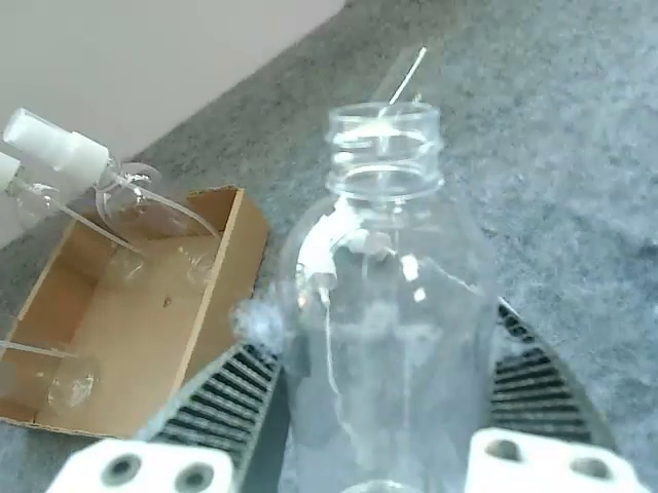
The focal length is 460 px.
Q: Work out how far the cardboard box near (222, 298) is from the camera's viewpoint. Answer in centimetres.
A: Somewhere near 25.8 cm.
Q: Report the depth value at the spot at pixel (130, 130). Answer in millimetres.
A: Around 425 mm.
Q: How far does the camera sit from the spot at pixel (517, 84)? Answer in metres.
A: 0.307 m from the camera.
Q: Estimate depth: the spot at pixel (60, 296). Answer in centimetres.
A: Maybe 32.8 cm.
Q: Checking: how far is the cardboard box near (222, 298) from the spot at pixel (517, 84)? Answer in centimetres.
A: Just about 23.3 cm.
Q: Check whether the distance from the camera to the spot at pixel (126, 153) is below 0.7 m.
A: Yep
